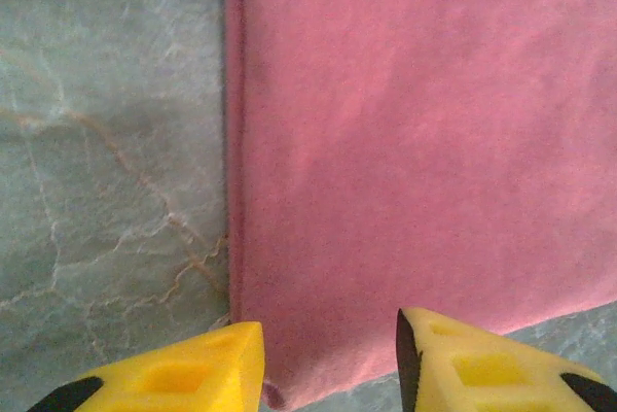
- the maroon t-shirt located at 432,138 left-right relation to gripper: right
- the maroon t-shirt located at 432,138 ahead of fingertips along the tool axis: 6 centimeters
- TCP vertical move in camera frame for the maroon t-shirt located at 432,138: up
